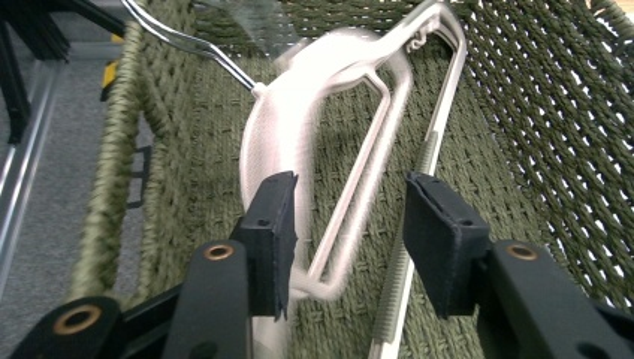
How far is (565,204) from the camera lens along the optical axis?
219mm

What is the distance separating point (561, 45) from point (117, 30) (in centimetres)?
117.2

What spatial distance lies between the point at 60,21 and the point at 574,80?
4.828 ft

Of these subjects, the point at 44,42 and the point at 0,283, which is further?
the point at 44,42

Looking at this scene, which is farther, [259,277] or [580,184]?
[580,184]

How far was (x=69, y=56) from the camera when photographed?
1.093 m

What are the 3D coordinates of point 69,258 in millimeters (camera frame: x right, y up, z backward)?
(-608, -192, -788)

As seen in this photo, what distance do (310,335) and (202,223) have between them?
0.099m

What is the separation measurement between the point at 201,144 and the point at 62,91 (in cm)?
108.3

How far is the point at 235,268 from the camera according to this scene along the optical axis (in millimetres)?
65

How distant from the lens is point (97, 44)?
1.089m

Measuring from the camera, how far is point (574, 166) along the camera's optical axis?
21.0 cm

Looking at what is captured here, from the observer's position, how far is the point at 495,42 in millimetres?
271

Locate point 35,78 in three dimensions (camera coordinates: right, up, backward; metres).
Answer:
(-0.905, 0.324, -1.031)

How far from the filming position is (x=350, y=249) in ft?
0.713

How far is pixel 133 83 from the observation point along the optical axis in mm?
126

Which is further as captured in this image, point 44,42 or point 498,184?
point 44,42
